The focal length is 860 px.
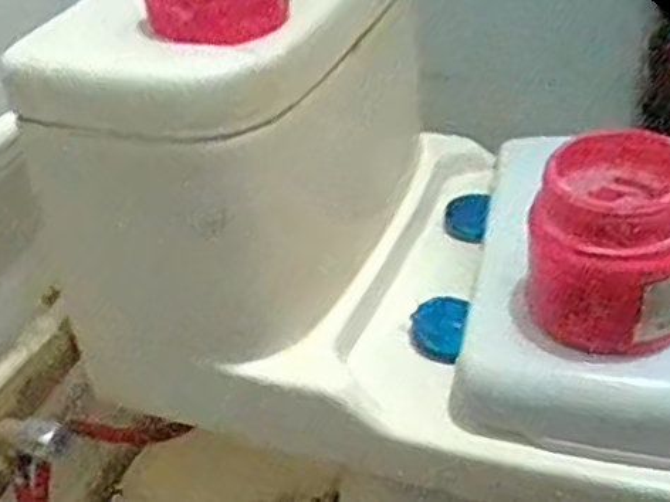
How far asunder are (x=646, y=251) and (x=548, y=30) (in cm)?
14.0

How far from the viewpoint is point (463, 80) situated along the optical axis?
66.8cm

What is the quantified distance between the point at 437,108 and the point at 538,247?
0.896ft

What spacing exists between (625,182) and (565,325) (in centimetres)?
10.0

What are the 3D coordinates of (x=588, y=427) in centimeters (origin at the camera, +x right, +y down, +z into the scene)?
(15.8, 11.0, 54.5)

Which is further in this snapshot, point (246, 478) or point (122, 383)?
point (246, 478)

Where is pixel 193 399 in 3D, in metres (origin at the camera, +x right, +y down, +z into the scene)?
(-0.112, 0.118, 0.683)

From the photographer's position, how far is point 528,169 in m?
0.887

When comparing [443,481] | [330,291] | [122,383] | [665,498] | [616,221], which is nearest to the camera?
[616,221]

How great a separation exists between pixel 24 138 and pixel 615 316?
389mm

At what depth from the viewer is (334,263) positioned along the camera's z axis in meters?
0.896

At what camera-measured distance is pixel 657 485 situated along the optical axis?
0.534 m

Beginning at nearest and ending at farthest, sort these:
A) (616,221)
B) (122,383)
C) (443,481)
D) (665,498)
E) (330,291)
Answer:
(616,221)
(665,498)
(443,481)
(122,383)
(330,291)

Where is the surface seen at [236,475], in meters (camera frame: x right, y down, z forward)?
(-0.118, 0.268, 1.025)

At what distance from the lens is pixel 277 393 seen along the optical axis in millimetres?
610

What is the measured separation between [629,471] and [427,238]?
0.948 feet

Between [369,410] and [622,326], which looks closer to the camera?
[622,326]

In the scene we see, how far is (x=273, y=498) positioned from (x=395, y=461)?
0.465 metres

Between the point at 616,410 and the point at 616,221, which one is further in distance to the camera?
the point at 616,410

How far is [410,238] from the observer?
0.795 m

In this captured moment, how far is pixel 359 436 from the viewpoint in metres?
0.592

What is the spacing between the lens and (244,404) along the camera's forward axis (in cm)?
64.9

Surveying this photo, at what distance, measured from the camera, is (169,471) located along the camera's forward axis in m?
1.027
